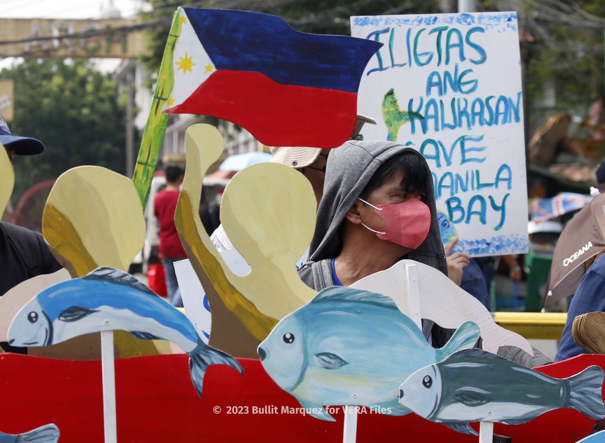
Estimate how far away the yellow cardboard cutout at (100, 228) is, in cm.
540.3
